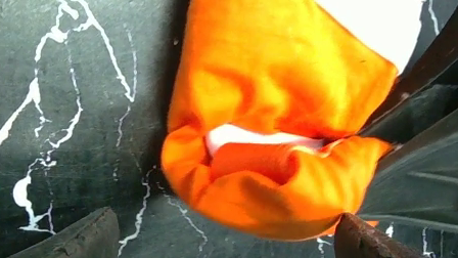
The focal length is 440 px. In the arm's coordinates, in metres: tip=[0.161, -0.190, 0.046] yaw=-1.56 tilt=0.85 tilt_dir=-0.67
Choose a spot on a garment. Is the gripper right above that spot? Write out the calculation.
Garment: pixel (305, 17)
Spot straight below the gripper: (225, 220)
Error right in the image ≈ 0.037 m
Error up in the image ≈ 0.067 m
Image right, in the arm's axes = (cos(yaw), sin(yaw)) = (cos(-1.56), sin(-1.56)) = (0.011, -1.000)
Image up, in the arm's axes = (-sin(yaw), cos(yaw)) = (1.000, 0.011)
Move = error right × image right + error up × image up = 0.037 × (0.011, -1.000) + 0.067 × (1.000, 0.011) = (0.067, -0.036) m
New position = tip + move = (0.161, -0.190) + (0.067, -0.036) = (0.228, -0.226) m
Length of the move = √(0.067² + (-0.036)²) = 0.076 m
Lined up (within 0.02 m)? 0.076 ≥ 0.02, so no
